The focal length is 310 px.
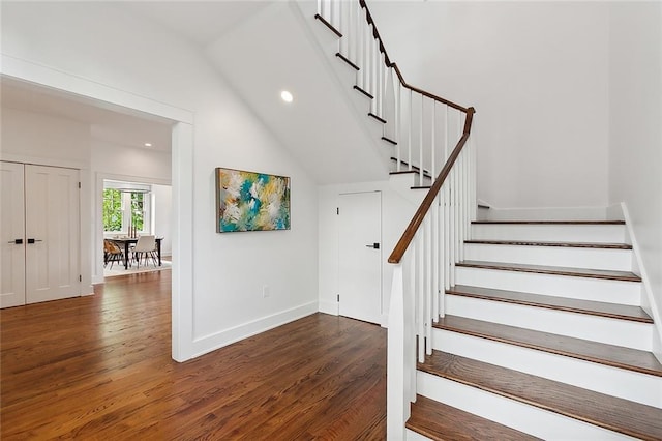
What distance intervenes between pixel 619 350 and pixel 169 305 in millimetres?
5043

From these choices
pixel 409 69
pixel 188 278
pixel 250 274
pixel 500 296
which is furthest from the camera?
pixel 409 69

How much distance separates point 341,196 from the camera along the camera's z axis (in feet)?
13.9

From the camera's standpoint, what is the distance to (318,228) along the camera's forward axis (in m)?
4.49

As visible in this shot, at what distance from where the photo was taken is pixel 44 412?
2105mm

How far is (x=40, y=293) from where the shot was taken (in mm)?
4746

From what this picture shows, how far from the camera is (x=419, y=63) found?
13.9 feet

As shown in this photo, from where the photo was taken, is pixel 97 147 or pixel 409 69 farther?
pixel 97 147

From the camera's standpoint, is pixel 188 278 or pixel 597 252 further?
pixel 188 278

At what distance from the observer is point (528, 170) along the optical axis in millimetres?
3662

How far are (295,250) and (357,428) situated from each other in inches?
96.9

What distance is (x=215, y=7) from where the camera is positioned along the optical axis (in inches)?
99.0

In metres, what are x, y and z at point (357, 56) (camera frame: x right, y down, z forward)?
(0.27, -1.69, 3.15)

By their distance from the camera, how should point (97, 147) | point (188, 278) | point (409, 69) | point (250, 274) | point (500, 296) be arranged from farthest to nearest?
point (97, 147) > point (409, 69) > point (250, 274) > point (188, 278) > point (500, 296)

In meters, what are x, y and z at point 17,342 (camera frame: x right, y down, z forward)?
(-3.34, 1.29, 3.26)

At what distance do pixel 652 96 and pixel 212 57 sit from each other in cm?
347

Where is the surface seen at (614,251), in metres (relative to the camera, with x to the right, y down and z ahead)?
(2.01, 0.22, 2.17)

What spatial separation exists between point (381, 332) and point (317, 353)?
0.92 metres

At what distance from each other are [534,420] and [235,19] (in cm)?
346

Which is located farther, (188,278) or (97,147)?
(97,147)

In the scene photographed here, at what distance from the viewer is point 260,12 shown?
2518mm

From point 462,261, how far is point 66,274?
602 centimetres

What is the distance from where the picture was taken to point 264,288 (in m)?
3.71
